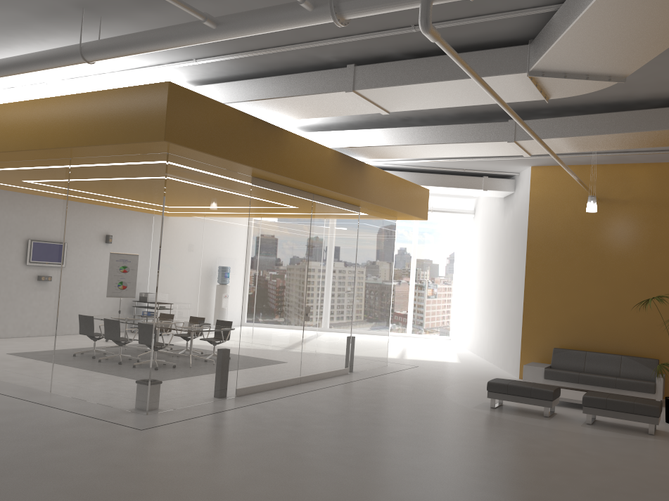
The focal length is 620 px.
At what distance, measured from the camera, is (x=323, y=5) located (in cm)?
505

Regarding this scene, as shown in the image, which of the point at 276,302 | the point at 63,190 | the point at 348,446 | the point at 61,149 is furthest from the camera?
the point at 276,302

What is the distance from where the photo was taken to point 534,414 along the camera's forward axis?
9398mm

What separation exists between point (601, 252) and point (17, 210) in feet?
34.5

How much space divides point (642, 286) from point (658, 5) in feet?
27.6

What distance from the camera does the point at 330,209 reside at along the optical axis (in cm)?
1137

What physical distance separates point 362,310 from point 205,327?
460 centimetres

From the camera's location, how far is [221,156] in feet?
26.3

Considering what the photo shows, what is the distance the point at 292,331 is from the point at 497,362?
6459 millimetres

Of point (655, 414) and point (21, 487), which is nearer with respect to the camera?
point (21, 487)

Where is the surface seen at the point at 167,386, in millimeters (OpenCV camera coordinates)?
(-2146, 1741, 8014)

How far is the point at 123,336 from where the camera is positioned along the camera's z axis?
8.03 meters

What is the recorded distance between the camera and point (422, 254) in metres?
21.2

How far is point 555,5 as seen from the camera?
224 inches

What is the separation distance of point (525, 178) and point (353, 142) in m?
4.98

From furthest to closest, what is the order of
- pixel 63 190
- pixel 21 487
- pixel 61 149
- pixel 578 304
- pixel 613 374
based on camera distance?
pixel 578 304
pixel 613 374
pixel 63 190
pixel 61 149
pixel 21 487

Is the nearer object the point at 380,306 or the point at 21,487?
the point at 21,487

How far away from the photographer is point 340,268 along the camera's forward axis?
11.8 m

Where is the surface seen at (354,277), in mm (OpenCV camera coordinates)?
(387, 538, 12224)

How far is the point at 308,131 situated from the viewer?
1149cm

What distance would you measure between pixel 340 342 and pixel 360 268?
1558 mm

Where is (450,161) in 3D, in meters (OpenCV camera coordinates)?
(2.49, -1.90, 13.36)

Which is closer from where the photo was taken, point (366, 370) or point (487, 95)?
point (487, 95)
